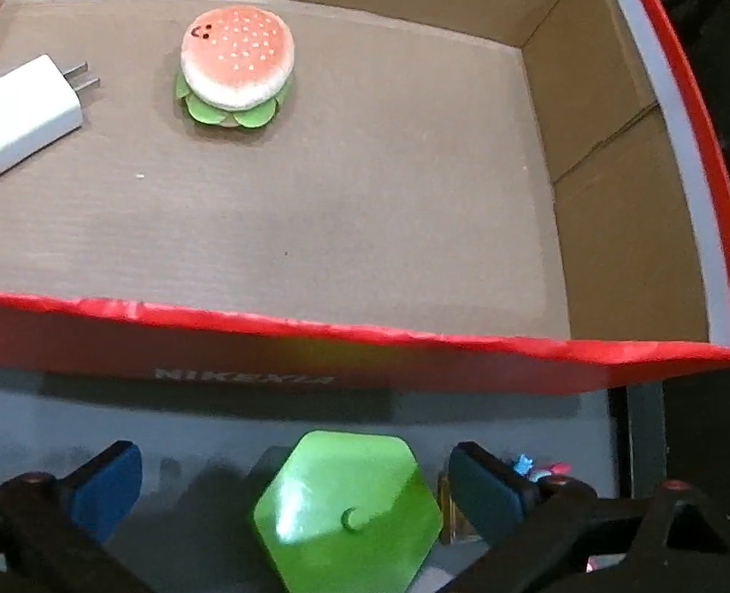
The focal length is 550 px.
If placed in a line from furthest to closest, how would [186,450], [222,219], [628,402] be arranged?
1. [628,402]
2. [222,219]
3. [186,450]

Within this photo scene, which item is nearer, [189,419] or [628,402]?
[189,419]

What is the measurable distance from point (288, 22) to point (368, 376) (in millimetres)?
187

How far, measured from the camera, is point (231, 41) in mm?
201

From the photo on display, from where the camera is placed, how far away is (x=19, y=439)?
0.164m

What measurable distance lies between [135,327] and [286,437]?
10.7cm

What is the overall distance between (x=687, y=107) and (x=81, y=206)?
23.9 centimetres

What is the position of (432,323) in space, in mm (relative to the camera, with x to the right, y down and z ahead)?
(28, 11, 226)

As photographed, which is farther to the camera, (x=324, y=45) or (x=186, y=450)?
(x=324, y=45)

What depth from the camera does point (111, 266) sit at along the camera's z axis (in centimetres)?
19.2

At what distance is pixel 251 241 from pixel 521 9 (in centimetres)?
19.2

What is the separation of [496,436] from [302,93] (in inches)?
6.79

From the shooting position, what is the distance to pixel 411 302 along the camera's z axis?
22.6cm

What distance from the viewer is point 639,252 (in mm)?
205

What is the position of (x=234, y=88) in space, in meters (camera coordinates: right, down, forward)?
(-0.049, -0.081, 0.198)

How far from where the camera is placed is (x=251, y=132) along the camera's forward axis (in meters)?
0.225

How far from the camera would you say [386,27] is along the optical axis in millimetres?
266

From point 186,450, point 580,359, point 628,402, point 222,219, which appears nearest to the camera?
point 580,359

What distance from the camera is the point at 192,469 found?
181 mm

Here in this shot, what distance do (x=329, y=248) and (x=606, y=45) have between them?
0.160 m

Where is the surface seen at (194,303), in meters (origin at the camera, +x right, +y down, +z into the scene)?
(-0.063, 0.003, 0.199)

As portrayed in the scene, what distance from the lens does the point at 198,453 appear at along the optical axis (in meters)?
0.184

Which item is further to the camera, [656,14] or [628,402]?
[628,402]
